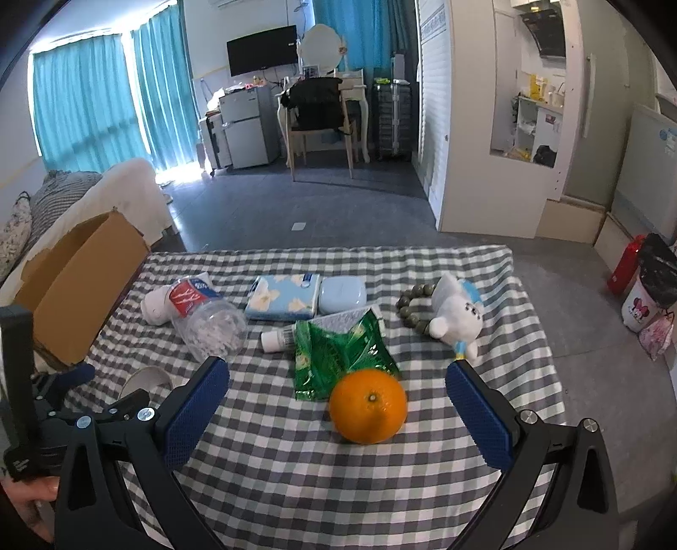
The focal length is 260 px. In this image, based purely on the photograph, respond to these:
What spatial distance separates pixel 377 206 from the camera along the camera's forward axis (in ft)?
4.85

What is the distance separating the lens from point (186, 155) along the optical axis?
8.630 feet

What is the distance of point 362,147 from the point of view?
6.693 ft

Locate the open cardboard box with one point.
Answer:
(81, 288)

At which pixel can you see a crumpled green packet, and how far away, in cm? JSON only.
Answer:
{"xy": [339, 351], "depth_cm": 20.7}

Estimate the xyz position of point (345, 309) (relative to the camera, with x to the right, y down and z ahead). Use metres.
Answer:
(0.007, 0.025, 0.255)

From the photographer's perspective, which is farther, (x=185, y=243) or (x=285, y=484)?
(x=185, y=243)

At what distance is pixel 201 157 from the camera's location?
2.56 metres

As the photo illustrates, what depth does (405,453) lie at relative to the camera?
0.16 meters

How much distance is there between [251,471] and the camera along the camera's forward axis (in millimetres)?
154

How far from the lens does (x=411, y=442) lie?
0.538 ft

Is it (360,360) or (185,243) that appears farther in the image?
(185,243)

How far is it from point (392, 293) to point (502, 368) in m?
0.14

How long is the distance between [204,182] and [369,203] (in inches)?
70.41

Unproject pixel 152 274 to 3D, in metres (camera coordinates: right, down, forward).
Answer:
(-0.294, -0.014, 0.339)

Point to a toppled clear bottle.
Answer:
(207, 315)

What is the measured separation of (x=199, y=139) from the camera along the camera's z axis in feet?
8.18

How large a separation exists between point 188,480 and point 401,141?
2.38 metres

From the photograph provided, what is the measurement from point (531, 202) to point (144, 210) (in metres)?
2.13

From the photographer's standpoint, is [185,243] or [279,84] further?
[279,84]
